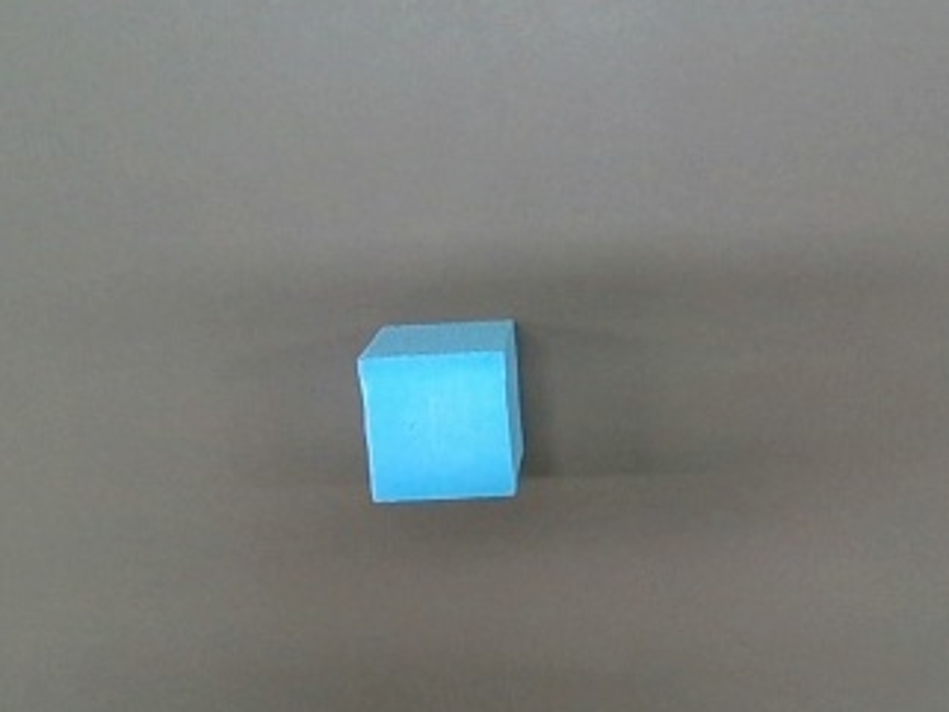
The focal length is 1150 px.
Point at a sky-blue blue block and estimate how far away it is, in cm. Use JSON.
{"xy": [436, 382], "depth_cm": 44.7}
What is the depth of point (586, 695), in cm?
55.9
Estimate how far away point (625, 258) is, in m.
0.500
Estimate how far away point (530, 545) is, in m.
0.537
